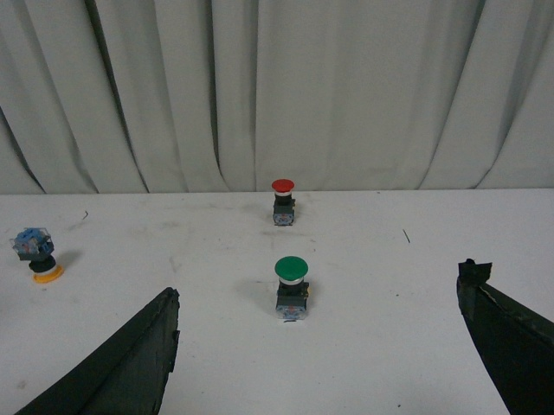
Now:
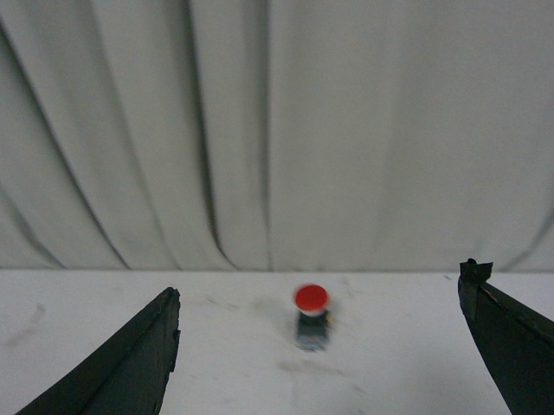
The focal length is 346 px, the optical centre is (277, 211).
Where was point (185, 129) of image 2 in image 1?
[201, 76]
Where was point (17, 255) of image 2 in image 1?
[64, 182]
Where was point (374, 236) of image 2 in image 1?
[326, 158]
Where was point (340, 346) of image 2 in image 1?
[303, 225]
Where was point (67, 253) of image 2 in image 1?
[103, 179]
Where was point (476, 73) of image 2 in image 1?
[378, 42]
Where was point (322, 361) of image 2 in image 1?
[290, 232]
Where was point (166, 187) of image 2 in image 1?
[185, 119]
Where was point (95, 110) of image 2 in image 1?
[142, 63]
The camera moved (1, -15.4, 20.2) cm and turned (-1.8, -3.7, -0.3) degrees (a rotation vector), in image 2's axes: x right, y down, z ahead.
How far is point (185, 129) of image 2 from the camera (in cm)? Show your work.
Same point in image 1: (201, 76)
Lens distortion: small
Without the rotation = (201, 76) rotated by (1.8, 3.7, 0.3) degrees = (224, 65)
Disparity in y = 65 - 129 = -64 px
Pixels from centre = 65 - 211 = -146 px
Depth = (focal length * move down - pixels from centre * move ahead) / disparity = (346 * (-15.4) - (-146) * 20.2) / (-64) = (-5328.4 - (-2949.2)) / (-64) = -2379.2 / (-64) = 37.2 cm
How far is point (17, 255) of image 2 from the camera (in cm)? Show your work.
Same point in image 1: (64, 182)
Lens distortion: small
Without the rotation = (64, 182) rotated by (1.8, 3.7, 0.3) degrees = (93, 171)
Disparity in y = 171 - 255 = -84 px
Pixels from centre = 171 - 211 = -40 px
Depth = (focal length * move down - pixels from centre * move ahead) / disparity = (346 * (-15.4) - (-40) * 20.2) / (-84) = (-5328.4 - (-808)) / (-84) = -4520.4 / (-84) = 53.8 cm
